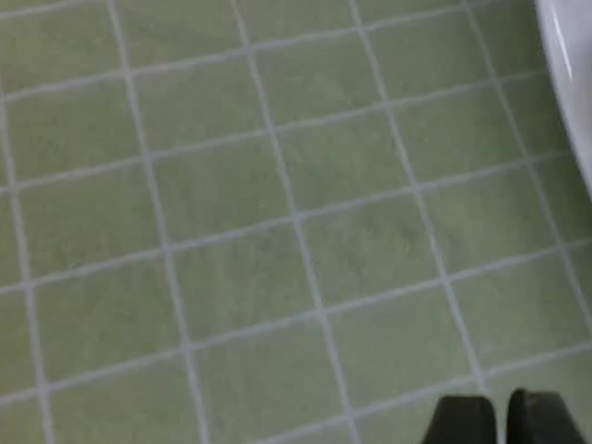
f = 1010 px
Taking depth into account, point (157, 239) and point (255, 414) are 7.6 cm apart.
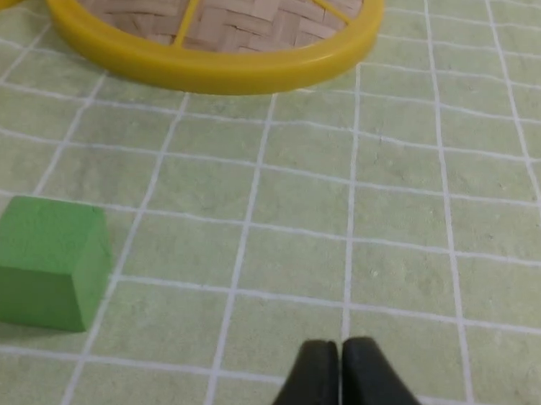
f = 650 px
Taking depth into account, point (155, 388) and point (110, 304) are 4.5 cm apart.
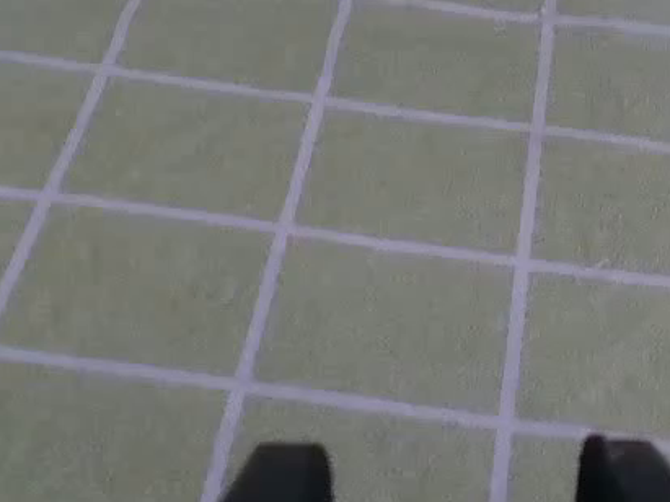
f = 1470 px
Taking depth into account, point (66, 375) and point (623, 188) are 11.8 cm apart.
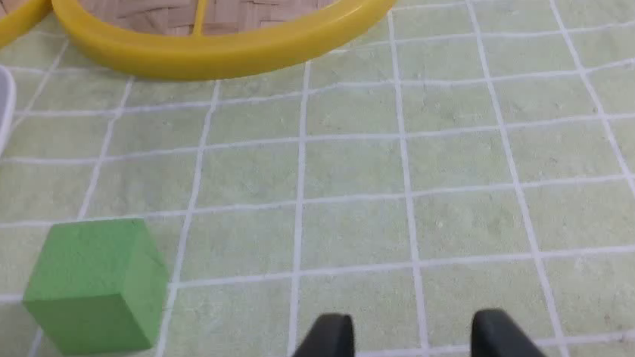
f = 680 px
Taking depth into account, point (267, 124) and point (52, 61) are 15.7 cm apart.
